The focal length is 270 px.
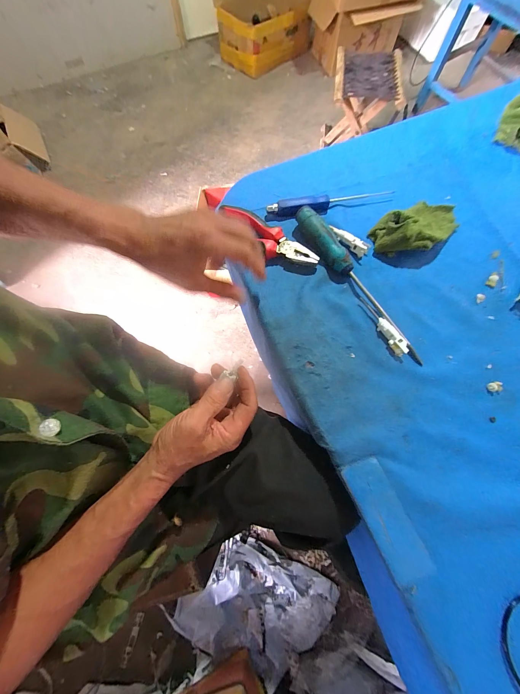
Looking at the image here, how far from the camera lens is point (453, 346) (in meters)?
0.328

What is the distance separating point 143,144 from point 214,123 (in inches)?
15.76

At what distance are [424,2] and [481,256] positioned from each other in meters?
1.888

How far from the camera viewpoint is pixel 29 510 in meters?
0.233

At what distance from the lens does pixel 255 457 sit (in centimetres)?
31.2

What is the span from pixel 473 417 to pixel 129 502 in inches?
15.11

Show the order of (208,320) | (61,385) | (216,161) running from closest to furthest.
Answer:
1. (61,385)
2. (208,320)
3. (216,161)

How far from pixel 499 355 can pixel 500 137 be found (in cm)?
38.3

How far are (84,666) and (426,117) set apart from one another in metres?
1.469

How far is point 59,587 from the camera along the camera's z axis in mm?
234

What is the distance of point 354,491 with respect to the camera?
0.281 metres

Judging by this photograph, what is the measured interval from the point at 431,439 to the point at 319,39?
2094mm

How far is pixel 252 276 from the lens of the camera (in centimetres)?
35.2

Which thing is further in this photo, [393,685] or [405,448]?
[393,685]

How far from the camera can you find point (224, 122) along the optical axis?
4.730 feet

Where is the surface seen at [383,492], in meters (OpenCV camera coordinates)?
(0.129, 0.152, 0.277)

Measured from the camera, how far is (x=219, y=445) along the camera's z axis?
0.287 metres

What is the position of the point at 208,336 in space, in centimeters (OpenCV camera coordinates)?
(-20.3, -4.3, 104.4)

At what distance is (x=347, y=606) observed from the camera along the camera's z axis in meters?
0.724

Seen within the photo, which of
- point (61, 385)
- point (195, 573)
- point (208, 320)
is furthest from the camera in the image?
point (208, 320)

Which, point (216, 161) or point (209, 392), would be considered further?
point (216, 161)

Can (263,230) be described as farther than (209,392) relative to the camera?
Yes

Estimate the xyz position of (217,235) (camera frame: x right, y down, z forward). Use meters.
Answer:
(-0.042, -0.109, 0.261)
